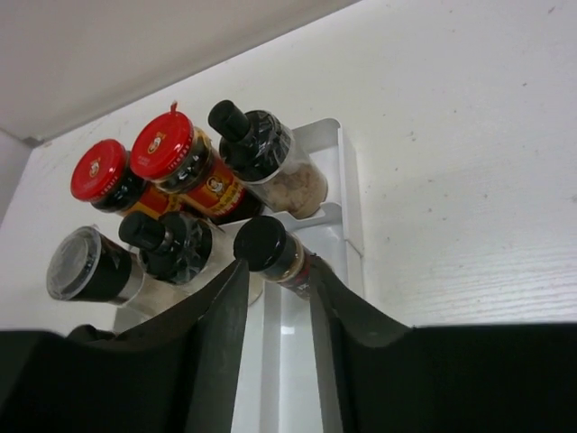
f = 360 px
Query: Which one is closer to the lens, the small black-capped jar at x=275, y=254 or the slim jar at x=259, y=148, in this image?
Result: the small black-capped jar
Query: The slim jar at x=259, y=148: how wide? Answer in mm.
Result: 58 millimetres
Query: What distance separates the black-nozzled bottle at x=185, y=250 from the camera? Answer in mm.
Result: 266 millimetres
